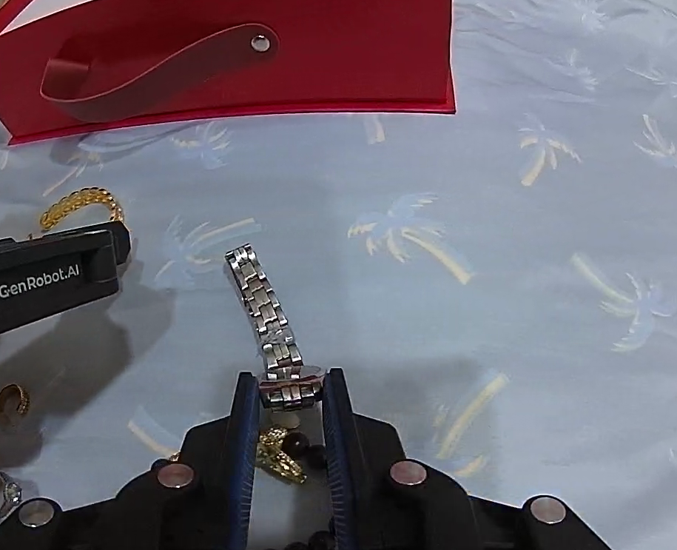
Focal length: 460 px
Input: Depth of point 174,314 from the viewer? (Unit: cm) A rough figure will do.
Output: 17 cm
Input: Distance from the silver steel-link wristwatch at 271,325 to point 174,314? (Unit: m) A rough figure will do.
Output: 0.04 m
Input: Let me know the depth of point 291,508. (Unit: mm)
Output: 127 mm
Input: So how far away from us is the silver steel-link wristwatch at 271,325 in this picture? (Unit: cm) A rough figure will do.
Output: 16 cm
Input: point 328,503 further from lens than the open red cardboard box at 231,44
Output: no
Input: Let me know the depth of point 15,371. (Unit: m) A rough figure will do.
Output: 0.16 m
